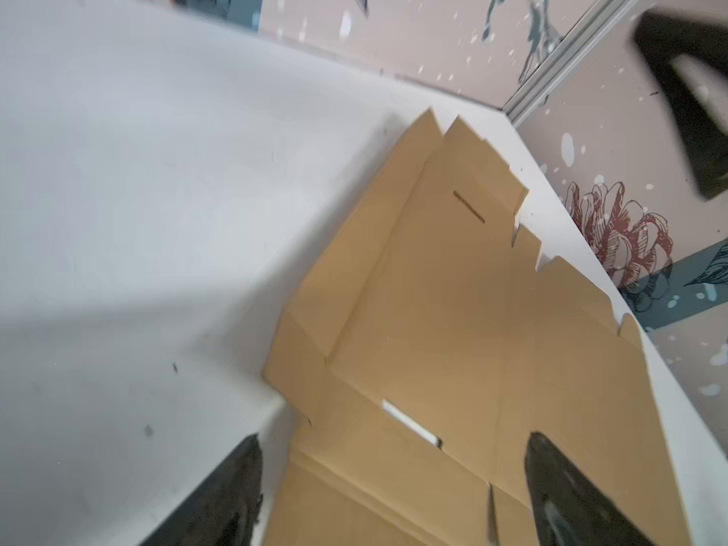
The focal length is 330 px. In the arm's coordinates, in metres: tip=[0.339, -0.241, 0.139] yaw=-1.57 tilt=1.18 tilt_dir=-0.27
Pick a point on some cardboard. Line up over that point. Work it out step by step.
Cardboard: pixel (425, 321)
Where the gripper would land: (266, 482)
Offset right in the picture: about 0.113 m
Offset up in the picture: about 0.119 m
Picture right, in the arm's axes = (cos(yaw), sin(yaw)) = (cos(-1.57), sin(-1.57)) = (0.001, -1.000)
Picture up, in the arm's axes = (-sin(yaw), cos(yaw)) = (1.000, 0.001)
Move = offset right * picture right + offset up * picture up = 0.113 * (0.001, -1.000) + 0.119 * (1.000, 0.001) = (0.119, -0.113) m
Target = tip + move = (0.339, -0.241) + (0.119, -0.113) = (0.458, -0.354) m
Length of the move = sqrt(0.119^2 + (-0.113)^2) = 0.164 m
Lined up to begin with (within 0.02 m)? 0.164 >= 0.02, so no
